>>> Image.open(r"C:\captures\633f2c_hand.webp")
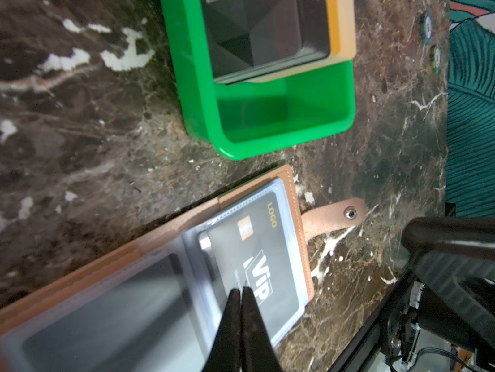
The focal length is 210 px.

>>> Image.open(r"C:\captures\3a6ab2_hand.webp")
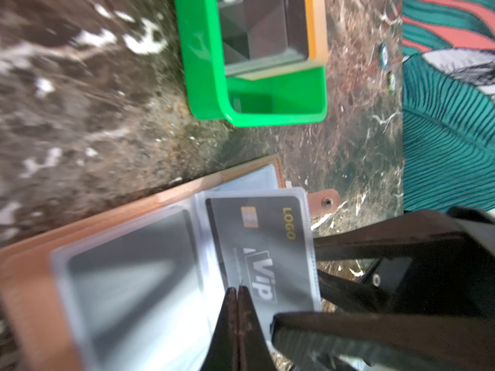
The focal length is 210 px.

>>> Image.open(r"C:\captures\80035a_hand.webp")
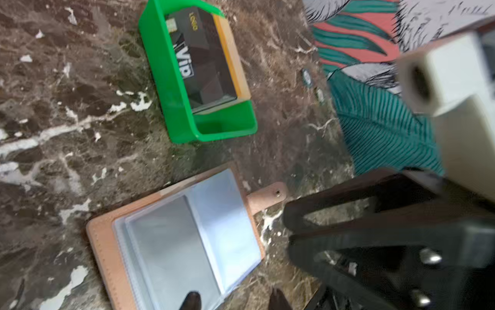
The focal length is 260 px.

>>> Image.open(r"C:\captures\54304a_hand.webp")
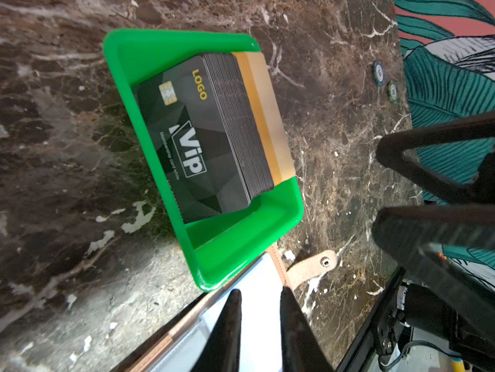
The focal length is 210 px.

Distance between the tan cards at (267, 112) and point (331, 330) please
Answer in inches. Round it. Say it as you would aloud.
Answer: ten inches
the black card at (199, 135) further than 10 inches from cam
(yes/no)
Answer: no
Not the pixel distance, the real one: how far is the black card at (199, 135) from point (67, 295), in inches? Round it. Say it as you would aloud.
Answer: four inches
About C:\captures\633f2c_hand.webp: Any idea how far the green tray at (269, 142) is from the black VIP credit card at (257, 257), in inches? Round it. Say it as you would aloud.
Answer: three inches
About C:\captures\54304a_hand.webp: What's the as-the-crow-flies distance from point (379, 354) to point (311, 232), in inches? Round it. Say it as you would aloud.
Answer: nine inches
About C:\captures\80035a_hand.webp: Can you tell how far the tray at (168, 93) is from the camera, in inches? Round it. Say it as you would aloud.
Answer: eight inches
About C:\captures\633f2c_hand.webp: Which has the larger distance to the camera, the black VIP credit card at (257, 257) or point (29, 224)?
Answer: the black VIP credit card at (257, 257)
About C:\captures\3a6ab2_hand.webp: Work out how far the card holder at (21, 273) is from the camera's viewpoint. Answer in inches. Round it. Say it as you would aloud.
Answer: three inches
